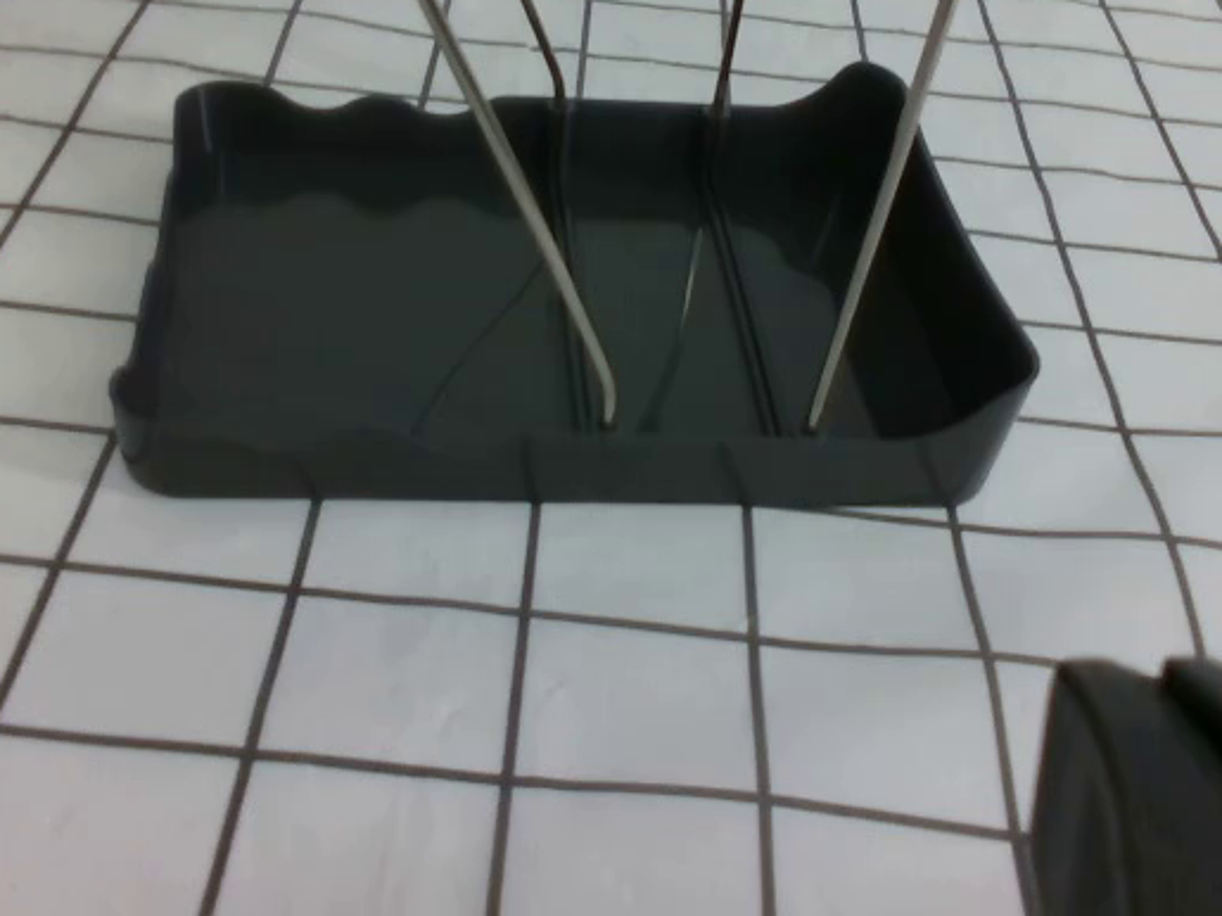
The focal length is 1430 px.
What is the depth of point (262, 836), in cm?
27.1
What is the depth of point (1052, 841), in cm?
11.4
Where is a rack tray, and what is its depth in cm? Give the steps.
Location: (371, 323)
Edges: (141, 303), (992, 282)
Span in the image = √((992 - 141)² + (303 - 282)²) = 851 px
Physical span ≈ 21.2 cm
Distance from the camera = focal length · physical span / span in the image = 1430 · 21.2 / 851 = 35.6 cm
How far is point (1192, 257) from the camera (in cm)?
44.1
